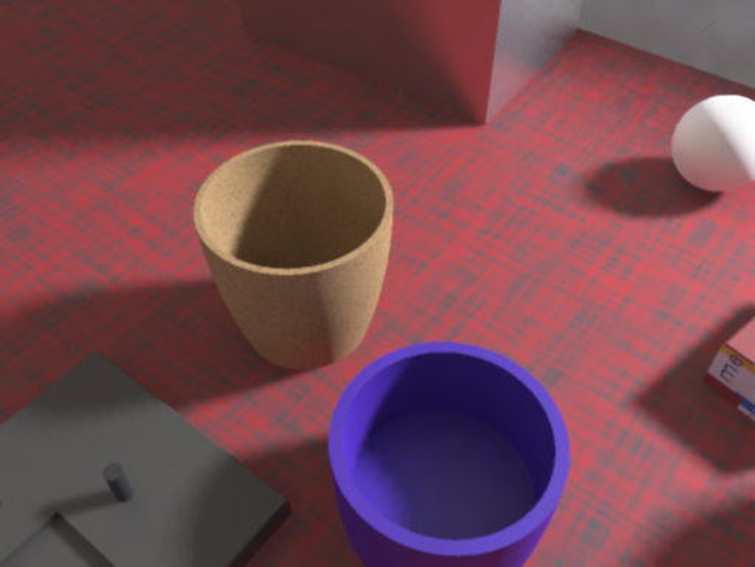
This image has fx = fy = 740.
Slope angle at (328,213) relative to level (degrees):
82°
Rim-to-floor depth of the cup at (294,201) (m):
0.06 meters
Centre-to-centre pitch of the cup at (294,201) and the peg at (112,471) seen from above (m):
0.09 meters
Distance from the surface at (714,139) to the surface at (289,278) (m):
0.19 meters
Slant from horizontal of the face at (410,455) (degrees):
0°
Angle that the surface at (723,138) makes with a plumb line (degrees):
40°
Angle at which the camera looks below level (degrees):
48°
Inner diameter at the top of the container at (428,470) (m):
0.06 meters
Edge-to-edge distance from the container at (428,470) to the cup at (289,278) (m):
0.02 meters
